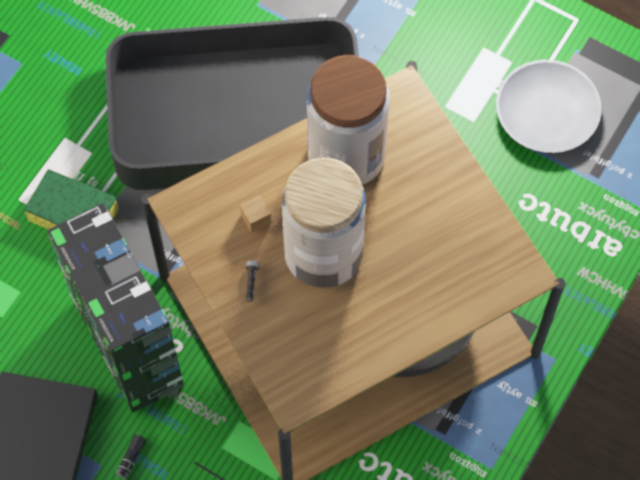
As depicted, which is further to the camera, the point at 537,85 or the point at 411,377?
the point at 537,85

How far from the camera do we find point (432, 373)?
1.899 meters

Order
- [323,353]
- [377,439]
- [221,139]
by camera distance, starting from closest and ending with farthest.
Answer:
[323,353]
[377,439]
[221,139]

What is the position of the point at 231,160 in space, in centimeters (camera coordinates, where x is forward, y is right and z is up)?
(177.5, -9.4, 8.5)

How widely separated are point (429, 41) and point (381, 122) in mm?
453

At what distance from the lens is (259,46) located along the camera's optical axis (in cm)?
206.8

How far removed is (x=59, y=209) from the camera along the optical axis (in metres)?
1.952

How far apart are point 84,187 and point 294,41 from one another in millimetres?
324

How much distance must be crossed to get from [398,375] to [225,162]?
0.995 ft

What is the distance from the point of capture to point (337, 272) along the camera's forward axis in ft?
5.505

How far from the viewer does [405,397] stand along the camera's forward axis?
1.887m

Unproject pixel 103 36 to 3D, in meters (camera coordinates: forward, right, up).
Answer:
(2.085, -0.272, 0.255)

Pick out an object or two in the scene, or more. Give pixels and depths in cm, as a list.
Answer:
- box [117, 306]: 171.6 cm
- battery [130, 456]: 185.1 cm

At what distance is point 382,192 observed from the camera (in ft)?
5.772

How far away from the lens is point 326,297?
1.711 metres

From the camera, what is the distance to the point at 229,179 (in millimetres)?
1766

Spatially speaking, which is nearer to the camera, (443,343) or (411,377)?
(443,343)

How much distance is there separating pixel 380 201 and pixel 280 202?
4.16 inches
